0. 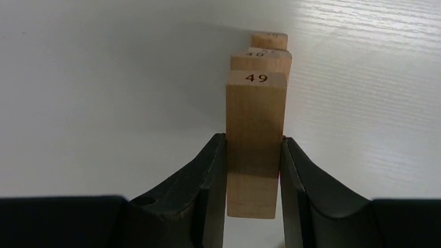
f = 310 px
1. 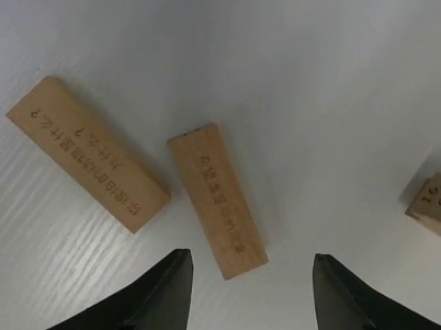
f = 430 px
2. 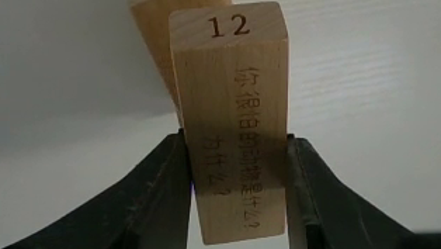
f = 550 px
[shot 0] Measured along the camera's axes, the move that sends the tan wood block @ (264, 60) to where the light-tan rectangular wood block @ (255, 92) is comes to 4 millimetres left, 17 millimetres down and 38 millimetres back.
